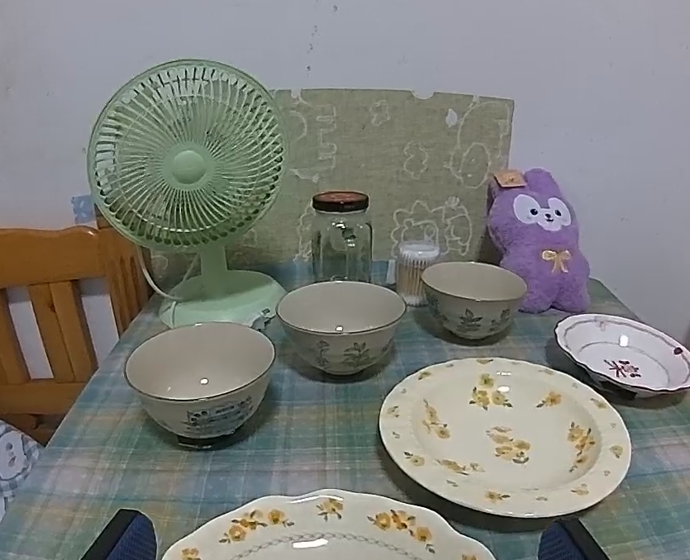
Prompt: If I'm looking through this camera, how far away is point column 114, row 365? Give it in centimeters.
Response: 53

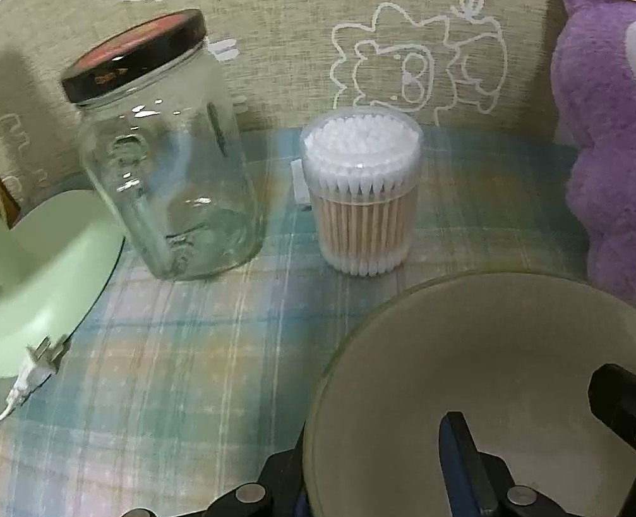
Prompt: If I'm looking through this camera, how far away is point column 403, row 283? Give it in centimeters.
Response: 20

